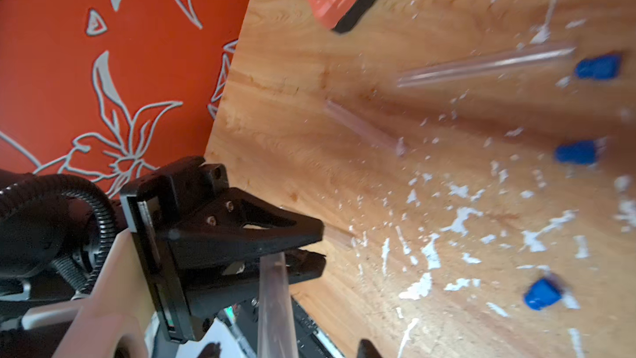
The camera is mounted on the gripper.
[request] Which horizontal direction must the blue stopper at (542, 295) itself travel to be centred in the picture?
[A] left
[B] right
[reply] A
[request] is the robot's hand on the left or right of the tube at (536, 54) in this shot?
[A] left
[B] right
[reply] A
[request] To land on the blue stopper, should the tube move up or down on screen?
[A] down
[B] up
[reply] A
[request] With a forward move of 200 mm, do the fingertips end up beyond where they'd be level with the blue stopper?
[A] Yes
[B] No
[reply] A
